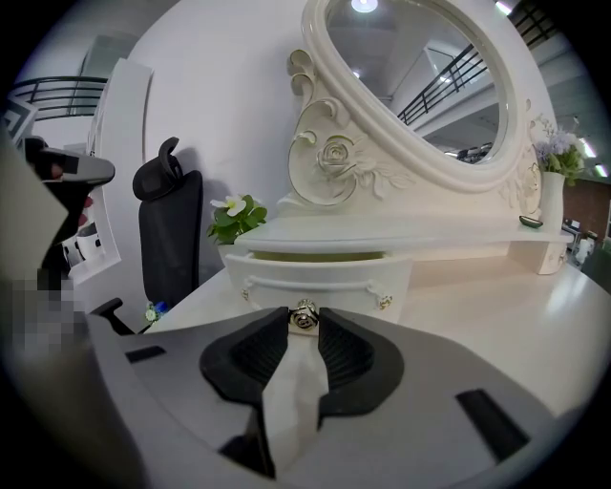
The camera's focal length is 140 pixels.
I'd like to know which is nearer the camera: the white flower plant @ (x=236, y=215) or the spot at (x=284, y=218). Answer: the white flower plant @ (x=236, y=215)
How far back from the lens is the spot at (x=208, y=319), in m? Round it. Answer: about 0.15 m
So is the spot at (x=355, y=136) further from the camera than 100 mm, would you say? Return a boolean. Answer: true
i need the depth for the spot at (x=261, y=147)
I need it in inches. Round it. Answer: about 13 in
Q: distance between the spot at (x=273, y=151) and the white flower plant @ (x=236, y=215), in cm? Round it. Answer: about 23 cm
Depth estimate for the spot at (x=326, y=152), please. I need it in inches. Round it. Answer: about 8 in
